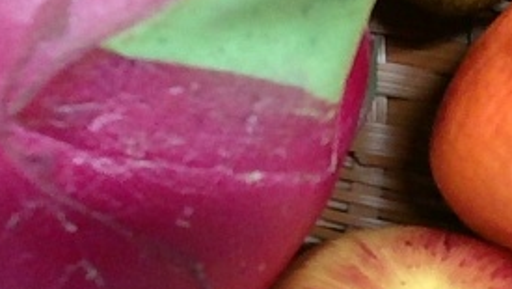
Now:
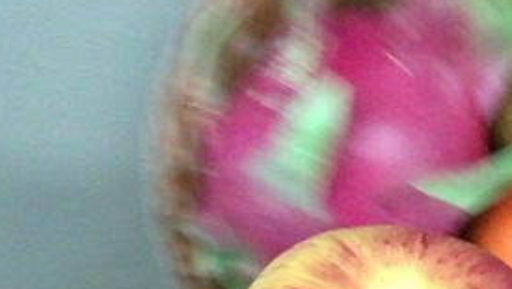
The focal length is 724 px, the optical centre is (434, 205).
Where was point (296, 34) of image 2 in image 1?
out of view
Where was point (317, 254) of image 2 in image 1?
moved
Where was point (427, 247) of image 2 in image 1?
moved
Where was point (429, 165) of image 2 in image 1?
out of view
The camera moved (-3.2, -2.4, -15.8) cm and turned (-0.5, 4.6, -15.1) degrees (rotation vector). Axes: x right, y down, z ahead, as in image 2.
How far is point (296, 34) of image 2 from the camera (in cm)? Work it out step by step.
Same point in image 1: out of view, so can't triangulate
Depth by eye ≈ 24.7 cm
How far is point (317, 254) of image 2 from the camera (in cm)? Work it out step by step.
Same point in image 1: it moved, so can't triangulate
Depth by eye ≈ 14.3 cm
